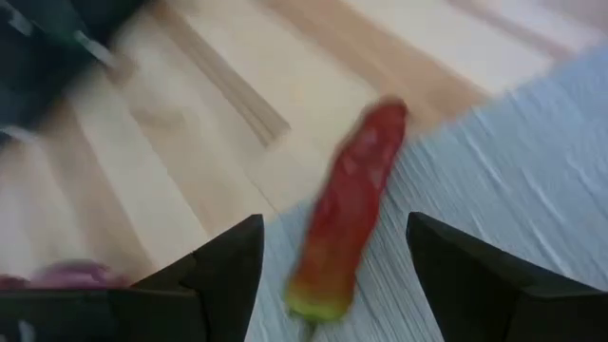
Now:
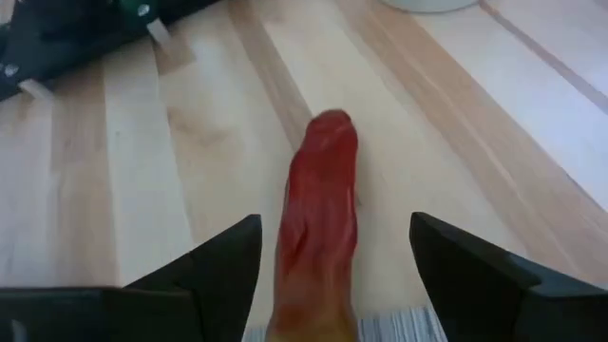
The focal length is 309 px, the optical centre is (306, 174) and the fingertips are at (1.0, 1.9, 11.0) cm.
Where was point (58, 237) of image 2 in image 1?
[86, 232]
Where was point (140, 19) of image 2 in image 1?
[79, 44]
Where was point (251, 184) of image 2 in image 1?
[223, 155]
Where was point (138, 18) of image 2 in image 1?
[77, 44]
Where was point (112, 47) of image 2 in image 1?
[67, 79]
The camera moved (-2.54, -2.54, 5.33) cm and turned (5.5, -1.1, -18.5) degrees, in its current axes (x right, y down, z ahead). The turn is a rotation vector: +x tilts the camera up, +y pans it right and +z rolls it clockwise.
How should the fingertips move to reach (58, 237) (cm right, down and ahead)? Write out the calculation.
Match in image 1: (86, 232)
Lens distortion: small
Without the rotation = (86, 232) rotated by (-5.5, 1.1, 18.5) degrees = (81, 189)
Disparity in y = 189 − 237 = -48 px
Pixels from centre = 189 − 174 = 15 px
Depth = (focal length × move down − pixels from centre × move ahead) ÷ disparity = (309 × (-2.54) − 15 × 5.33) ÷ (-48) = (-784.86 − 79.95) ÷ (-48) = -864.81 ÷ (-48) = 18.0 cm
Right of the camera ≈ -14.7 cm
Down from the camera ≈ 3.8 cm
From the fingertips = (right, down, depth) − fingertips = (-14.7, 3.8, 18.0) − (1.0, 1.9, 11.0) = (-15.7, 1.9, 7.0) cm
Would the fingertips close on that exact spot? no
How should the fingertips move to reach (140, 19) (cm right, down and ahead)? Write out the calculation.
Match in image 1: (79, 44)
Lens distortion: small
Without the rotation = (79, 44) rotated by (-5.5, 1.1, 18.5) degrees = (143, 19)
Disparity in x = 143 − 140 = 3 px, too small to triangulate
Depth ≈ 22.8 cm
Right of the camera ≈ -12.5 cm
Down from the camera ≈ -11.6 cm
From the fingertips = (right, down, depth) − fingertips = (-12.5, -11.6, 22.8) − (1.0, 1.9, 11.0) = (-13.5, -13.5, 11.8) cm
Would the fingertips close on that exact spot? no
